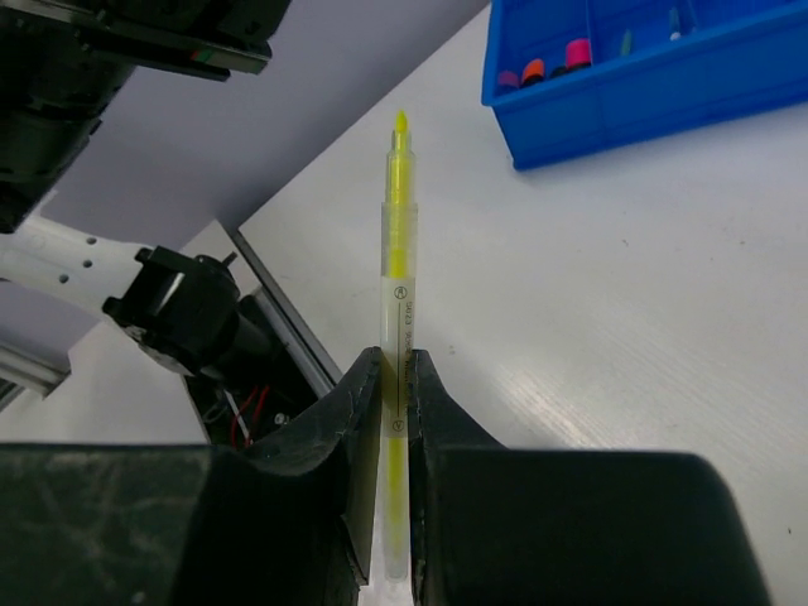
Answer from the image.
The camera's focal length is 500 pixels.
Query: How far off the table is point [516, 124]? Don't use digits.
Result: Five centimetres
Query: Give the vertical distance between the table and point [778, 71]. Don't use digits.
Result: Four centimetres
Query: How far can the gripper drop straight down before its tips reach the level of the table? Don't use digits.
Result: Twenty-one centimetres
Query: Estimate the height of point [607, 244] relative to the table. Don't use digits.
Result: Zero centimetres
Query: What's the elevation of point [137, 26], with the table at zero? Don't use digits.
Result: Thirty centimetres
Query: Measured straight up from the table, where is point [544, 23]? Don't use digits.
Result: Four centimetres
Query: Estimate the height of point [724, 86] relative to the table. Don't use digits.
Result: Three centimetres
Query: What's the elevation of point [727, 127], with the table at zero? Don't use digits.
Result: Zero centimetres
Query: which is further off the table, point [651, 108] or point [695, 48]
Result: Point [695, 48]
